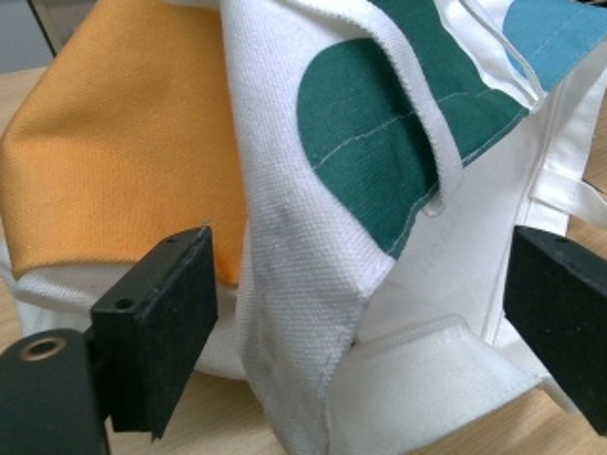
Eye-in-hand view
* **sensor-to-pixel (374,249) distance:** 76 millimeters.
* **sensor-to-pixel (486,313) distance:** 228 millimeters.
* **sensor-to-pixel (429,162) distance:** 115 millimeters.
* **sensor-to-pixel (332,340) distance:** 75 millimeters.
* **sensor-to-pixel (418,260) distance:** 239 millimeters.
